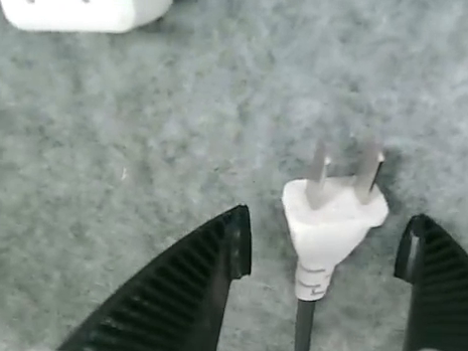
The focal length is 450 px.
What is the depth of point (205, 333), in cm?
9.4
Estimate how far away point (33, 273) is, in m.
0.157
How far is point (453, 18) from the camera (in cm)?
8.9
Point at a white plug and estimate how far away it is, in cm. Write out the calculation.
Position in the image: (331, 211)
Edge pixels: (288, 224), (386, 215)
Span in the image = √((386 − 288)² + (224 − 215)²) = 98 px
Real span ≈ 2.4 cm
Distance = focal length × real span / span in the image = 450 × 2.4 / 98 = 11.0 cm
